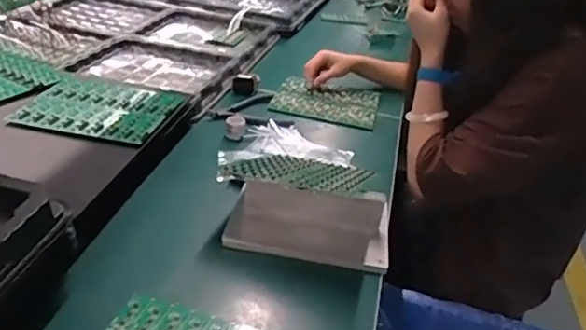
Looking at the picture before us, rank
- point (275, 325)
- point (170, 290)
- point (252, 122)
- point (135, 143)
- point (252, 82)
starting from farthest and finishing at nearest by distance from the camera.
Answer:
point (252, 82) → point (252, 122) → point (135, 143) → point (170, 290) → point (275, 325)

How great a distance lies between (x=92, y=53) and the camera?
1061 mm

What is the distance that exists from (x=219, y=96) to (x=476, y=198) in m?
0.483

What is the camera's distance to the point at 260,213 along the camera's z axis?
2.244ft

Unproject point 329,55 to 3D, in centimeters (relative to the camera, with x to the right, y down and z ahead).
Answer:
(7.3, -21.6, 104.7)

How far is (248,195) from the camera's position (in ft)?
2.236

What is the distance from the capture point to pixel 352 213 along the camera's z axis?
2.197 feet

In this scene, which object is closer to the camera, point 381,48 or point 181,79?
point 181,79

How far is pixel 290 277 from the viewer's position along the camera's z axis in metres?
0.624

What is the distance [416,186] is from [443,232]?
10.0cm

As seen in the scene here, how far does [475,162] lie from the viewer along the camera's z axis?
2.506 ft

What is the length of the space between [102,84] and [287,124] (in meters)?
0.309

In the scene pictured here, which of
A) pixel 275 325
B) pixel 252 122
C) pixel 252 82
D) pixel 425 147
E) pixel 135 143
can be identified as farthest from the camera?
pixel 252 82

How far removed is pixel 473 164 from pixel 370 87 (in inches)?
14.38

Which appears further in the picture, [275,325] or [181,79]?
[181,79]

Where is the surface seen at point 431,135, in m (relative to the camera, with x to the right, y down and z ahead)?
(0.208, -0.044, 0.798)

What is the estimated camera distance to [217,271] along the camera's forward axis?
635 mm

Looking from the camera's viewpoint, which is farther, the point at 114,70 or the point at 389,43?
the point at 389,43

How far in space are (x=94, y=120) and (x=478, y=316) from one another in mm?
630

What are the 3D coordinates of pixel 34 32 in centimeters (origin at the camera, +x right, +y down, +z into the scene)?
(-52.7, -27.1, 108.2)

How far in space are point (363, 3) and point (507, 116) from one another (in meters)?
1.137

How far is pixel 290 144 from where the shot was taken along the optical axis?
0.877 metres

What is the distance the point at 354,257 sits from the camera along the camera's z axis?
673mm
